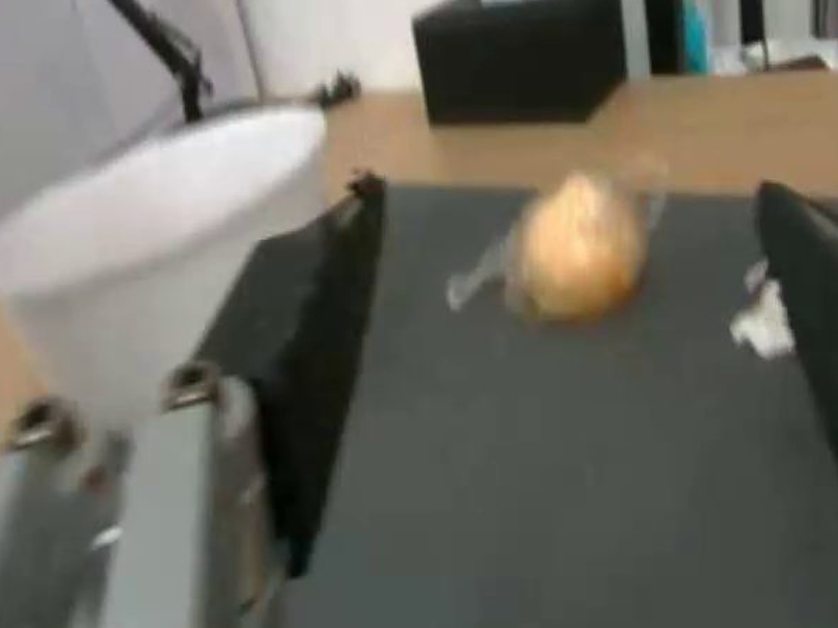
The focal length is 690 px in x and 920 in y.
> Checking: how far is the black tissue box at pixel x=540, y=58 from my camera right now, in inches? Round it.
Estimated at 27 inches.
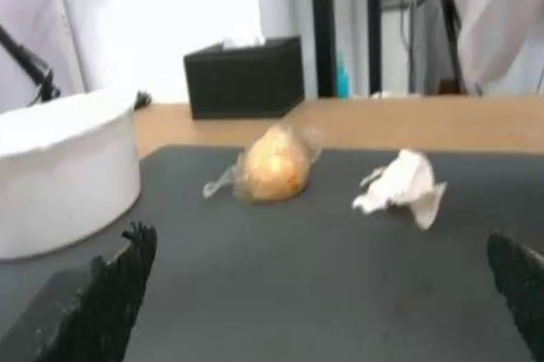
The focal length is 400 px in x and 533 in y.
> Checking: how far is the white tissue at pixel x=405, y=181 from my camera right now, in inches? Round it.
Estimated at 16 inches.
